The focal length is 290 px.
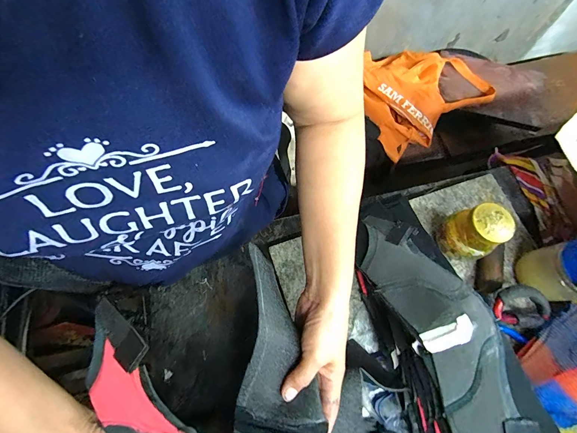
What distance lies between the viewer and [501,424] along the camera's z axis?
315 millimetres

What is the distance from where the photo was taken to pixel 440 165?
2.734 feet

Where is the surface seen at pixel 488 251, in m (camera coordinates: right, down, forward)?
(0.273, 0.048, 0.400)

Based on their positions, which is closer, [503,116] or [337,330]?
[337,330]

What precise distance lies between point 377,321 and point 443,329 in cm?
10.2

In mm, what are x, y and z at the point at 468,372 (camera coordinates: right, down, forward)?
(187, 162, 304)

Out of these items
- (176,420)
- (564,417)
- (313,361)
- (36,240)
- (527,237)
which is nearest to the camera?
(36,240)

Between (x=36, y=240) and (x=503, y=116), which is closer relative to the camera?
(x=36, y=240)

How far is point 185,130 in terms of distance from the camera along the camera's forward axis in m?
0.185

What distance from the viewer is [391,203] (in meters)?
0.444

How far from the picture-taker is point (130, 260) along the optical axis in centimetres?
29.9

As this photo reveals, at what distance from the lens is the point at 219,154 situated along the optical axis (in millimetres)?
210

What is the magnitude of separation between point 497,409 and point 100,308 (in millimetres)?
411

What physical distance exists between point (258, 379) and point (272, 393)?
0.073 feet

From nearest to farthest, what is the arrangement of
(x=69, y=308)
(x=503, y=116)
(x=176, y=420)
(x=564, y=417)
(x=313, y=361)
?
(x=176, y=420) → (x=313, y=361) → (x=564, y=417) → (x=503, y=116) → (x=69, y=308)

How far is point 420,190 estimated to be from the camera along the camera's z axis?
511 mm

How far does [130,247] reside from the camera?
0.287 metres

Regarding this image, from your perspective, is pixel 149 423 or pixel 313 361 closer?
pixel 149 423

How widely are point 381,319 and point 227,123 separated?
31.6 cm

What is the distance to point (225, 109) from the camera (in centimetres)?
18.5

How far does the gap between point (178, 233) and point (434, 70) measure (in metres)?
0.754

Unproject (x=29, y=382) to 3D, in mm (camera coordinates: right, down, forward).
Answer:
(-243, 156, 274)

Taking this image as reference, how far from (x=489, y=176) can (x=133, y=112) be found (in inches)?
21.69
